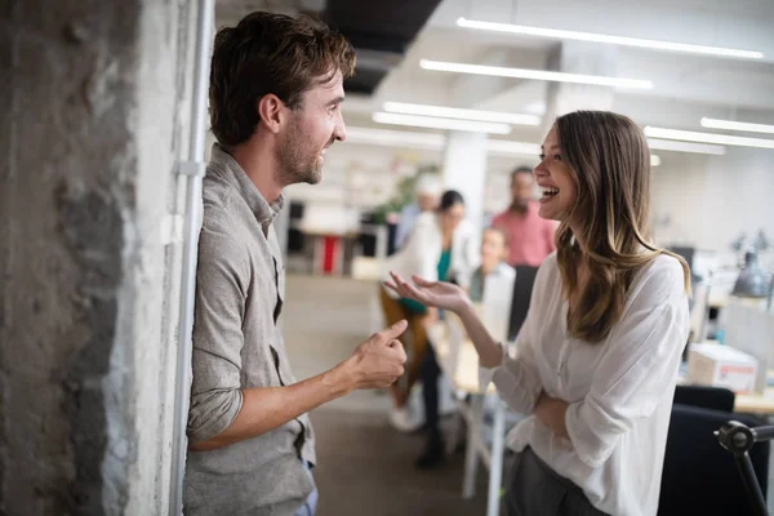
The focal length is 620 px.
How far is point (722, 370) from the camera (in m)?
2.916
